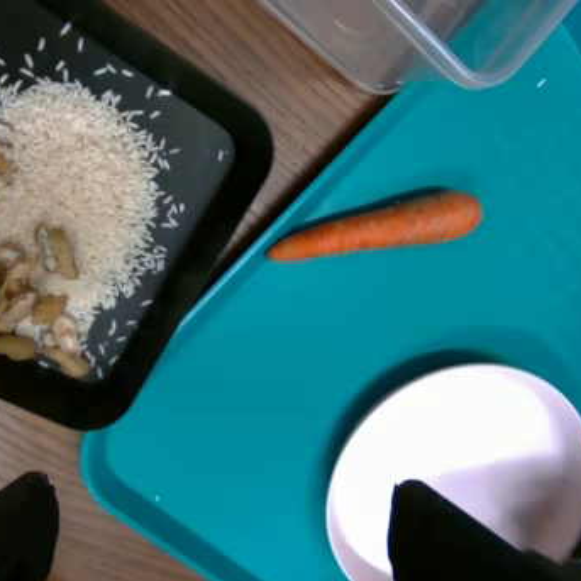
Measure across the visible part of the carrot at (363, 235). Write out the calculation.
Real size ≈ 12.5 cm
Edge pixels: (269, 258), (480, 208)
Size in the image = √((480 − 269)² + (258 − 208)²) = 217 px
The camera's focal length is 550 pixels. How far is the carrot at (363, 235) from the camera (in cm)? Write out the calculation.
Distance = focal length × real size / size in the image = 550 × 12.5 / 217 = 31.7 cm
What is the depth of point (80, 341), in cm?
31.2
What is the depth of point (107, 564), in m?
0.359
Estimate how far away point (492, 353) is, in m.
0.374
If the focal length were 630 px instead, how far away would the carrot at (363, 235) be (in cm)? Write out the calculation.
Distance = focal length × real size / size in the image = 630 × 12.5 / 217 = 36.3 cm
